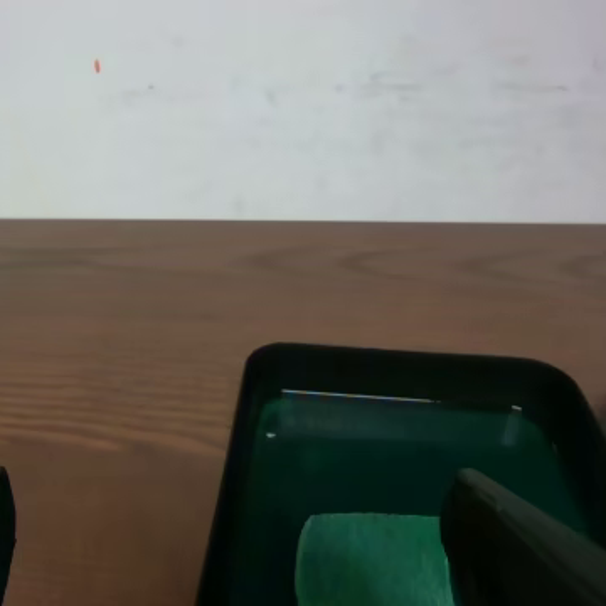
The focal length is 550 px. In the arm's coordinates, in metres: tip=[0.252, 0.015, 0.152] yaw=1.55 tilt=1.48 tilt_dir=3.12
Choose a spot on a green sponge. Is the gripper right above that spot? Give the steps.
Green sponge: at (369, 554)
Spot straight below the gripper: below the image
Error right in the image ~ 0.056 m
Error up in the image ~ 0.076 m
Image right, in the arm's axes = (cos(yaw), sin(yaw)) = (cos(1.55), sin(1.55)) = (0.021, 1.000)
Image up, in the arm's axes = (-sin(yaw), cos(yaw)) = (-1.000, 0.021)
Move = error right * image right + error up * image up = 0.056 * (0.021, 1.000) + 0.076 * (-1.000, 0.021) = (-0.075, 0.058) m
New position = tip + move = (0.252, 0.015) + (-0.075, 0.058) = (0.177, 0.073) m
Distance to move = sqrt((-0.075)**2 + 0.058**2) = 0.095 m
Lined up (within 0.02 m)? 0.095 >= 0.02, so no
